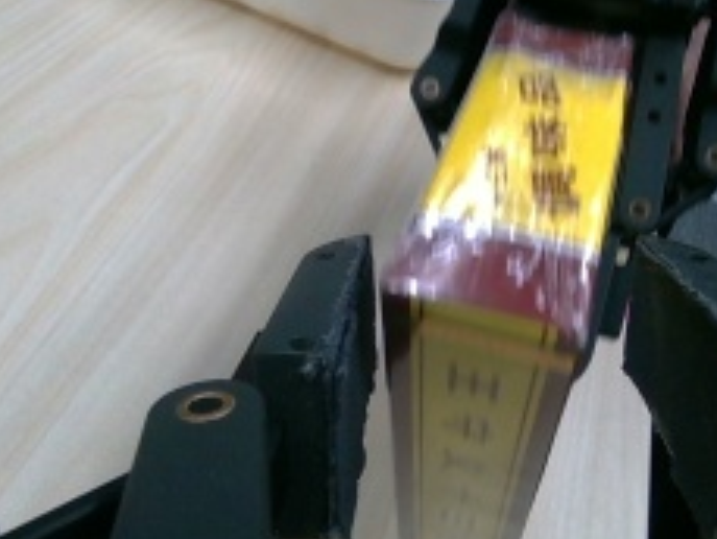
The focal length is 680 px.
In the comparison between the spot at pixel (114, 202) and the box seen at (533, 170), the closer to the camera is the box seen at (533, 170).
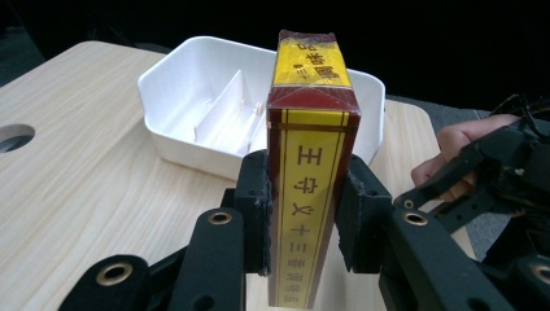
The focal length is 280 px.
In the comparison between the box seen at (309, 175) and the spot at pixel (186, 96), the closer to the camera is the box seen at (309, 175).
